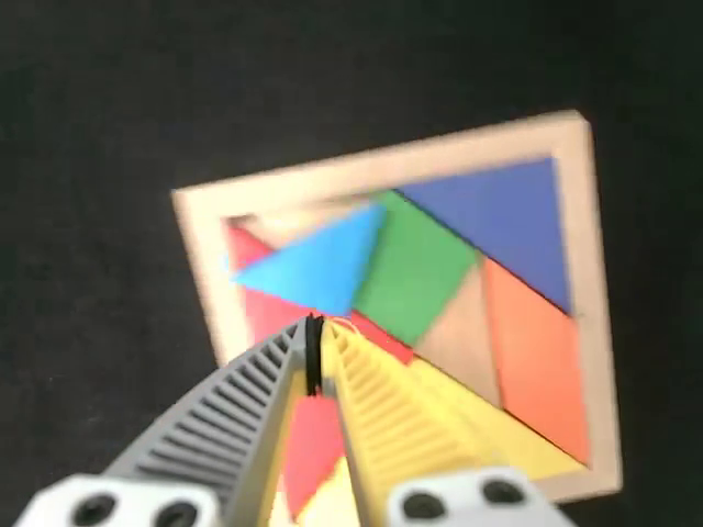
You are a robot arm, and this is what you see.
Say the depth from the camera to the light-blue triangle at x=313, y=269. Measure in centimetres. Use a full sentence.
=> The z-distance from the camera to the light-blue triangle at x=313, y=269 is 15.1 centimetres.
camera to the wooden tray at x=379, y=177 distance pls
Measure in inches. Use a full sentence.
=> The camera sees the wooden tray at x=379, y=177 at a depth of 5.9 inches.
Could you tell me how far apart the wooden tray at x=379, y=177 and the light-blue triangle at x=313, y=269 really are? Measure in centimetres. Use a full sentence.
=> The distance separating the wooden tray at x=379, y=177 and the light-blue triangle at x=313, y=269 is roughly 3.4 centimetres.
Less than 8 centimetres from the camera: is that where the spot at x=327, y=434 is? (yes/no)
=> No.
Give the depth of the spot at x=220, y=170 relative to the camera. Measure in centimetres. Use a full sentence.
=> The camera is separated from the spot at x=220, y=170 by 14.9 centimetres.
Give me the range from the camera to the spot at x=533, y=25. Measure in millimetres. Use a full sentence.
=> The range from the camera to the spot at x=533, y=25 is 146 millimetres.
